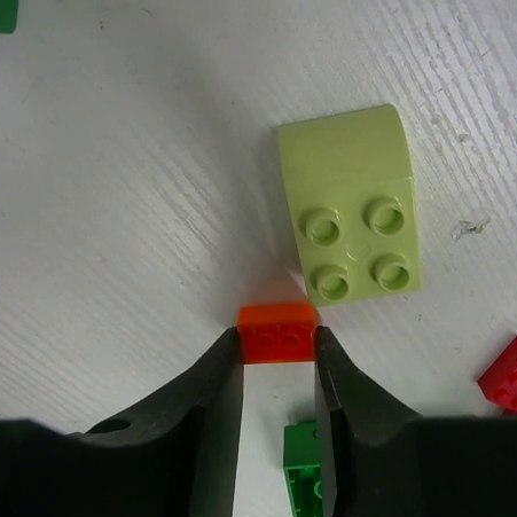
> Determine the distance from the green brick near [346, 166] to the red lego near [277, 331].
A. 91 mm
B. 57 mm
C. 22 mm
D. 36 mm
B
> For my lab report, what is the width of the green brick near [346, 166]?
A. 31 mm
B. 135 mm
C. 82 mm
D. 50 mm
A
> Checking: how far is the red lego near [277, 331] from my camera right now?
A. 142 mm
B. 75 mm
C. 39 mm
A
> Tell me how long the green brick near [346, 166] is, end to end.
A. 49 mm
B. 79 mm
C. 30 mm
A
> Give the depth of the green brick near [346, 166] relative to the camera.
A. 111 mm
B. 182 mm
A
